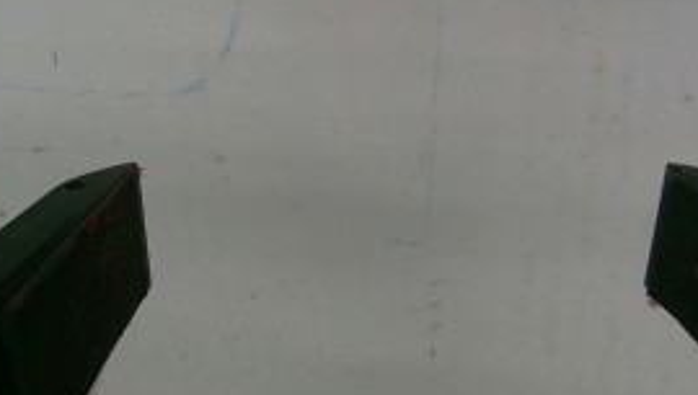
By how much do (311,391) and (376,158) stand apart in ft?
0.340

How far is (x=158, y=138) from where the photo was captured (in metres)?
0.214

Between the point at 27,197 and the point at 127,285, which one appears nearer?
the point at 127,285

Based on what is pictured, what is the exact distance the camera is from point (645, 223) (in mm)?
195

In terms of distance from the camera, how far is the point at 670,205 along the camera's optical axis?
88 mm

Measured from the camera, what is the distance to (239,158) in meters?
0.212

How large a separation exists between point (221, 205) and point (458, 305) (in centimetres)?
9.9

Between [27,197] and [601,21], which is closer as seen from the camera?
[601,21]

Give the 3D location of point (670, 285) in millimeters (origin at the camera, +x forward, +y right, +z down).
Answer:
(90, 51, 14)

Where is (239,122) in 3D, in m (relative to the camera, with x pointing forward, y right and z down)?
(0.207, -0.041, -0.028)

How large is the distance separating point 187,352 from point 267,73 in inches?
4.93

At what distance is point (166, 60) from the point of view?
0.670ft

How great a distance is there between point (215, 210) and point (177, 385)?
8.6 cm

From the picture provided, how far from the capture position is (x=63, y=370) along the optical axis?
0.071 m

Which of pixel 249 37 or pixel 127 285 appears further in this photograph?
pixel 249 37

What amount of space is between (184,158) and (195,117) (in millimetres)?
17

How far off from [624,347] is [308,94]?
0.148m

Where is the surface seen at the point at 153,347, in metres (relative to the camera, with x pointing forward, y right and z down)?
(0.245, -0.084, 0.064)

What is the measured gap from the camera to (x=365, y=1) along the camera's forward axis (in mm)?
187

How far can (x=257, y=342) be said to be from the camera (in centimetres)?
23.6

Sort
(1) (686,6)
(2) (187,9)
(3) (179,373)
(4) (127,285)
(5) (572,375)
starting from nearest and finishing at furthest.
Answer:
(4) (127,285)
(1) (686,6)
(2) (187,9)
(5) (572,375)
(3) (179,373)

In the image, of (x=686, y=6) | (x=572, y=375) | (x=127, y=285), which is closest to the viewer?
(x=127, y=285)

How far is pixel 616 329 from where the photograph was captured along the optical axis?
0.209 meters
